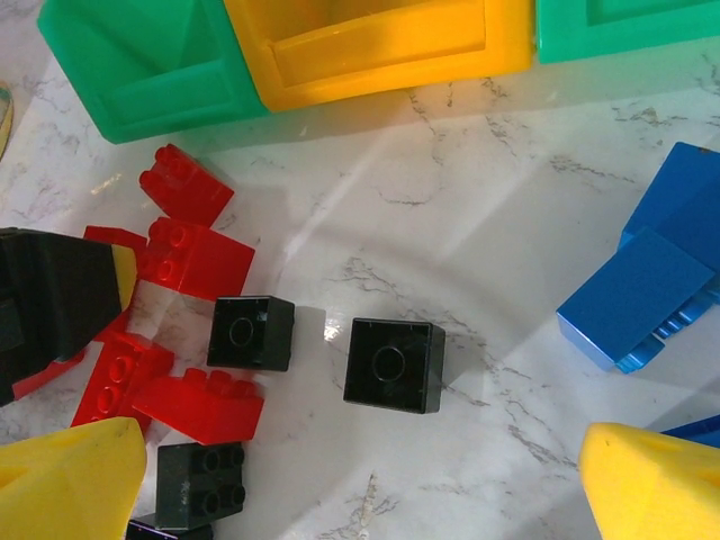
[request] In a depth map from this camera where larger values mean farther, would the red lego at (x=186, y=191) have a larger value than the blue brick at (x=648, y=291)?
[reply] yes
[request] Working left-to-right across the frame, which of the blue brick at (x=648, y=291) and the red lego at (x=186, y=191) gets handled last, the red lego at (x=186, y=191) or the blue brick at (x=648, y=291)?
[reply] the blue brick
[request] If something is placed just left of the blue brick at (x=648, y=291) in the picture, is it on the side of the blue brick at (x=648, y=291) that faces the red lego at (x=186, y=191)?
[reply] yes
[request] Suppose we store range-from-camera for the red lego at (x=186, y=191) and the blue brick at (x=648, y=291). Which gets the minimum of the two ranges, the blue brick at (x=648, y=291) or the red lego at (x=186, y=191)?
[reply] the blue brick
